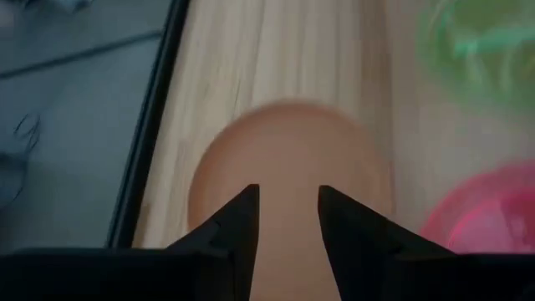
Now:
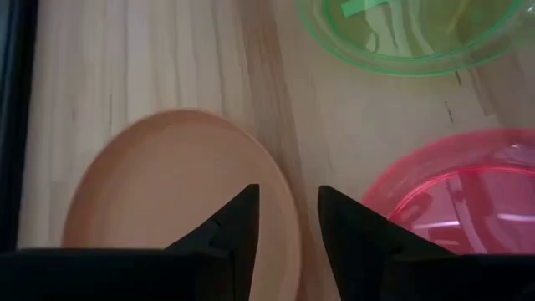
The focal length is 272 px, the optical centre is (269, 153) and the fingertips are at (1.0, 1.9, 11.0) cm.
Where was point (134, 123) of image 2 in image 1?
[256, 108]
